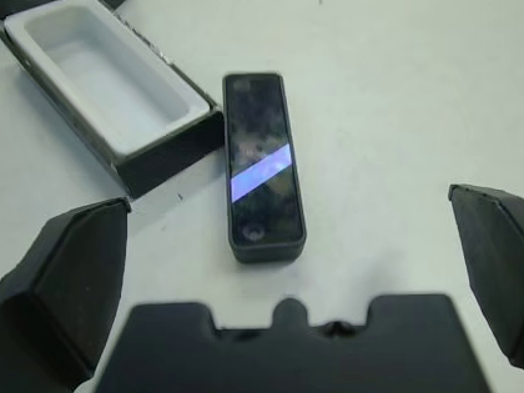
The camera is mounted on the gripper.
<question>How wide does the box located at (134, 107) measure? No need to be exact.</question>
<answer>5 cm</answer>
